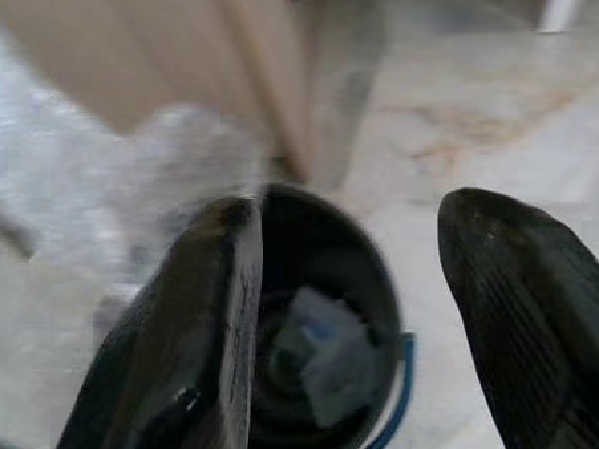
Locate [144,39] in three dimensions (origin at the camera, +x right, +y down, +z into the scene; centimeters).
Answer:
(-15.1, -18.0, 51.8)

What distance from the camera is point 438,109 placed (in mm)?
850

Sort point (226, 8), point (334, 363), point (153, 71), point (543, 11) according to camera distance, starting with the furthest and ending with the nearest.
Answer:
point (543, 11) → point (334, 363) → point (153, 71) → point (226, 8)

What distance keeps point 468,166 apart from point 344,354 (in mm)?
343

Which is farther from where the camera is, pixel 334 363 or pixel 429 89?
pixel 429 89

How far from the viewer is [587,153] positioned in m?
0.797

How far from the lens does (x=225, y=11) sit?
1.580ft

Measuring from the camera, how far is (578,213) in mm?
773

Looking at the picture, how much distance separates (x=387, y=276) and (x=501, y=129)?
17.67 inches

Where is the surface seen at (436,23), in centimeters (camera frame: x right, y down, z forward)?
(22.9, -33.8, 89.2)

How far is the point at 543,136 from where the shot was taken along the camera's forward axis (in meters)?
0.814

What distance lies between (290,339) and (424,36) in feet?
1.775

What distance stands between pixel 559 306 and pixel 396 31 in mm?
913

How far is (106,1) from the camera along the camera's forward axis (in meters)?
0.471

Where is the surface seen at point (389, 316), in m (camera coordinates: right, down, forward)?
(0.081, 0.083, 0.488)

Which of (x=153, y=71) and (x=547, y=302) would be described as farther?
(x=153, y=71)

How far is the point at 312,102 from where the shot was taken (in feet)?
2.898

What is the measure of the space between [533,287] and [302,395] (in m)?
0.679

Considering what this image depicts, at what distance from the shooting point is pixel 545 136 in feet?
2.669

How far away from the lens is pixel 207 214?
8.1cm

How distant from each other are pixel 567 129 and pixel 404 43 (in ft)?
0.964

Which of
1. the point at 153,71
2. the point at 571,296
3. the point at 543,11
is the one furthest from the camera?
the point at 543,11

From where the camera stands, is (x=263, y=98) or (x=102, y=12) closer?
(x=102, y=12)
